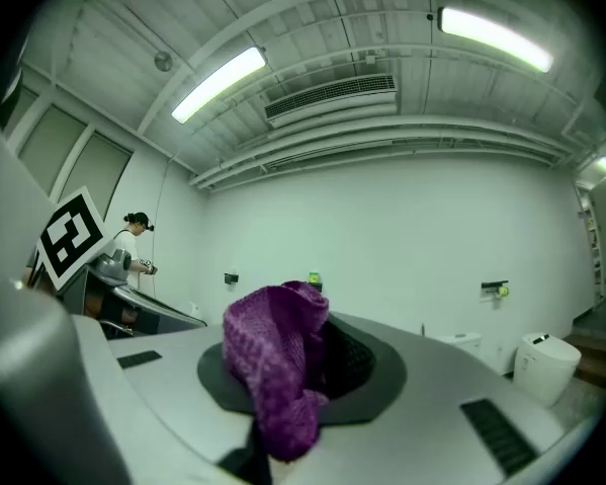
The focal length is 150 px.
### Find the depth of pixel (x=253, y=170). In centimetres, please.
222.3

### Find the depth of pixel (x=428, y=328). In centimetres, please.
106.9

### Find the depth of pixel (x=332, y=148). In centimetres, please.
165.1

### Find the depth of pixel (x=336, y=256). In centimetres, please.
154.4

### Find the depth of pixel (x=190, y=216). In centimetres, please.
233.9

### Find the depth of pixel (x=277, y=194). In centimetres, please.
200.8

